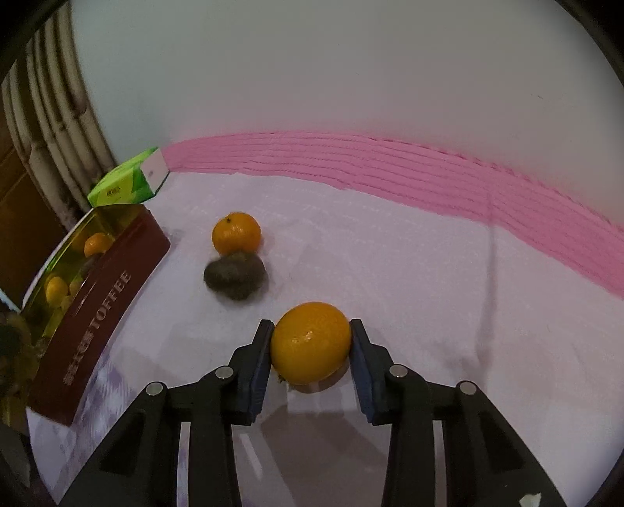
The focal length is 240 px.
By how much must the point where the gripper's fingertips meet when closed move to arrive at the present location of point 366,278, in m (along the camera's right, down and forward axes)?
(0.034, -0.028, 0.023)

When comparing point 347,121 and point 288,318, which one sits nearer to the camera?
point 288,318

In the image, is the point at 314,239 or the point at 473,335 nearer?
the point at 473,335

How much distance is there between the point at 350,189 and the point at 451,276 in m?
0.12

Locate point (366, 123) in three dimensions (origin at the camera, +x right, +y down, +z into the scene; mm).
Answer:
(79, -203, 294)

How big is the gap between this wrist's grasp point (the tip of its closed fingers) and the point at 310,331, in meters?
0.04

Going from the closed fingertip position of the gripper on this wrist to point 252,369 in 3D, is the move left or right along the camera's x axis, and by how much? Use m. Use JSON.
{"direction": "left", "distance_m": 0.022}

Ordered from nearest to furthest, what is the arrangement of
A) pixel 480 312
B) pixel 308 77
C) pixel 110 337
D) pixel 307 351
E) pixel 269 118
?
pixel 307 351 → pixel 480 312 → pixel 110 337 → pixel 308 77 → pixel 269 118

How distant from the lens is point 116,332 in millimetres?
148

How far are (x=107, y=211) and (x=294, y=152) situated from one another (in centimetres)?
26.3

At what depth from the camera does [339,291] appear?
149mm

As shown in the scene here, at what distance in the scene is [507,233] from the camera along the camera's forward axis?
155mm

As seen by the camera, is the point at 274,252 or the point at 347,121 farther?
the point at 347,121

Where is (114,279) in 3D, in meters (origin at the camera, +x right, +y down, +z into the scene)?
(-0.163, 0.011, 0.150)

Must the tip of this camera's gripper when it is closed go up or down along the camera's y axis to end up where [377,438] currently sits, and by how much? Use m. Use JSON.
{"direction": "down", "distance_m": 0.046}

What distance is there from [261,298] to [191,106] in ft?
1.67

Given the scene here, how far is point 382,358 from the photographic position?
86mm

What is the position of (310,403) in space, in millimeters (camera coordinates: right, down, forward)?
(0, 69, 107)

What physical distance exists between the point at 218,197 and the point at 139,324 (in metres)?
0.16

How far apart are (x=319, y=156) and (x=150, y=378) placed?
286 mm

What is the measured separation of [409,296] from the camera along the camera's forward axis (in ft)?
0.45

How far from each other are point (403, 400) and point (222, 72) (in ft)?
1.66

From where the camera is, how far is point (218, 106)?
37.9 cm

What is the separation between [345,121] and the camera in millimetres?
306

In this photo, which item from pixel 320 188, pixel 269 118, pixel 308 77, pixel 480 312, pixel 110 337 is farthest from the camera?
pixel 269 118

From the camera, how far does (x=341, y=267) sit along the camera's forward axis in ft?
0.53

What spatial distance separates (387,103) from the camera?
0.843ft
